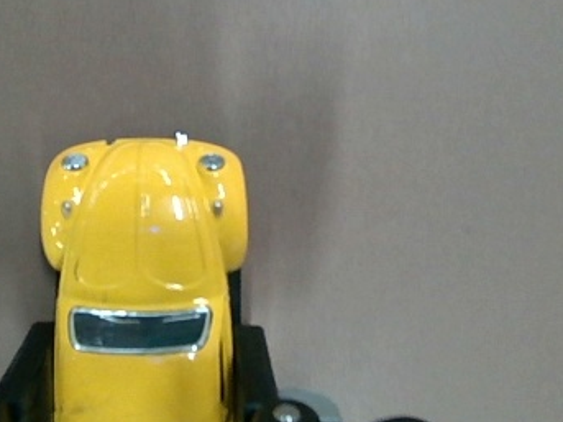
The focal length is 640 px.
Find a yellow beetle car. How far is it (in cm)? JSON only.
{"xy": [143, 212], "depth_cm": 13.3}
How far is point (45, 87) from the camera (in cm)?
15.8
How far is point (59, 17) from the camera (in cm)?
15.7
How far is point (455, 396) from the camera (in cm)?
16.5
